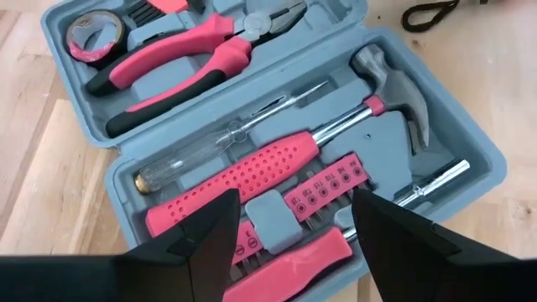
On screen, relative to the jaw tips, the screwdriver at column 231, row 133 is higher.
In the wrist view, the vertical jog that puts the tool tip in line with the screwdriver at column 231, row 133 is 8 millimeters up.
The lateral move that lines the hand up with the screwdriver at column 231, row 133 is 35 millimeters to the left.
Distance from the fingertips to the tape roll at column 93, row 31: 192 millimeters.
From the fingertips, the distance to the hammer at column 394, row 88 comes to 103 millimeters.
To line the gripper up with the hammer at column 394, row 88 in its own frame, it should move 65 millimeters to the right and 34 millimeters up.
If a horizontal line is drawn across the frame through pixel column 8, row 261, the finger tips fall above it.
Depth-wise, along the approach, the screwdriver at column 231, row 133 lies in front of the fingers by 64 millimeters.
